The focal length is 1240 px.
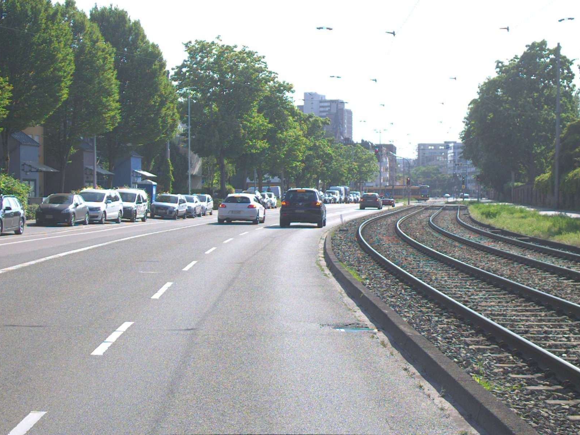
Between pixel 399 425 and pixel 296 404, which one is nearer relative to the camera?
pixel 399 425

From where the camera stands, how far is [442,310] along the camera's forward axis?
52.5ft

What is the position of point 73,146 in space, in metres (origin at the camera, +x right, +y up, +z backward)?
(-12.72, 4.13, -72.70)

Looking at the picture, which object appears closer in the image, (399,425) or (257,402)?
(399,425)

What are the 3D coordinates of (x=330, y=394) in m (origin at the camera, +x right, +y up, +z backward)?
(0.31, -1.32, -9.34)

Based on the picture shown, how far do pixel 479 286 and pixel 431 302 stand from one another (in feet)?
12.1

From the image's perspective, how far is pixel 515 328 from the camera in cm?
1430

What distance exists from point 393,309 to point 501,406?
6.62 meters

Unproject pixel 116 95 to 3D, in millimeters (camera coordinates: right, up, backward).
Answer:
(-9963, 6996, -71314)

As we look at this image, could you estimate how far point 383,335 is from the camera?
533 inches

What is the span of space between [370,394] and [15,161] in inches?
2325

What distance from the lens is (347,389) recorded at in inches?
379

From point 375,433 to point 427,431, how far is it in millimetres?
341

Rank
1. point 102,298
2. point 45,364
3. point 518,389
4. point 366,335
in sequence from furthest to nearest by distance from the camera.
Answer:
point 102,298 > point 366,335 > point 45,364 > point 518,389

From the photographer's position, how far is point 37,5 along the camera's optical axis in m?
60.4

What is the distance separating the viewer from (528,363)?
36.9 ft

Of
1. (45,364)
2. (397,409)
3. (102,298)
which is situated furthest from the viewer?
(102,298)

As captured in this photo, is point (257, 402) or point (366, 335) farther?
point (366, 335)

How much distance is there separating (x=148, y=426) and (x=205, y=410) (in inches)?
24.8

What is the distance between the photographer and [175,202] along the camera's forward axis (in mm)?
77419

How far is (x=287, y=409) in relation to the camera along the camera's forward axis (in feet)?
28.5

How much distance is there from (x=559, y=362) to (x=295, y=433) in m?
3.87

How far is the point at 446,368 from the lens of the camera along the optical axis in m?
10.4
